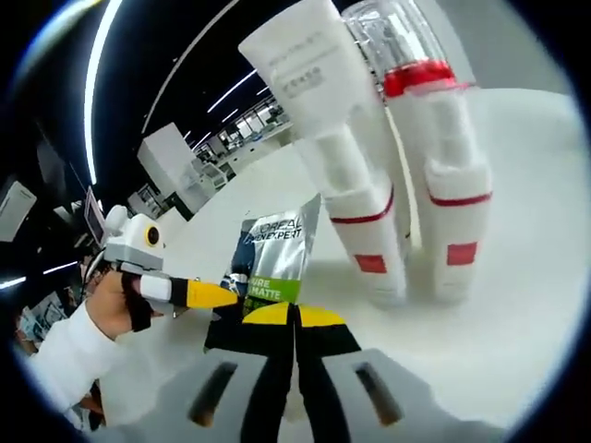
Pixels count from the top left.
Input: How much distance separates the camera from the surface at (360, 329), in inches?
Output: 4.4 in.
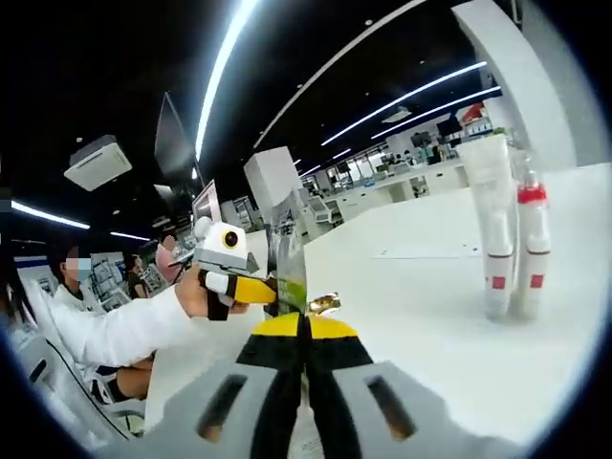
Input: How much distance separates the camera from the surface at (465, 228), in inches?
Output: 14.0 in.
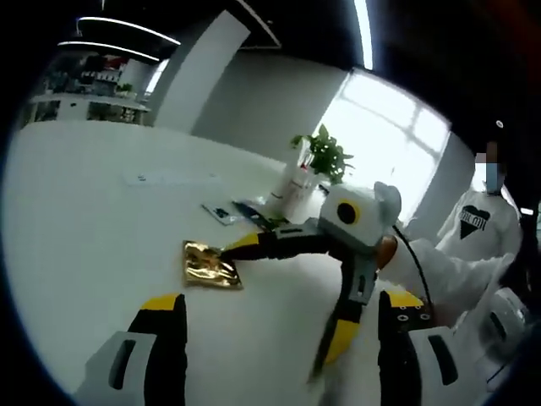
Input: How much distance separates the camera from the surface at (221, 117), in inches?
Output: 102.8 in.
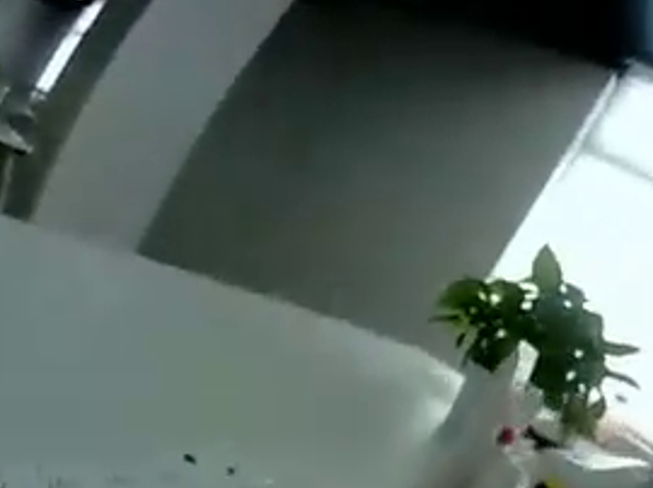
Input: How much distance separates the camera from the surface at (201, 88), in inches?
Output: 103.1 in.
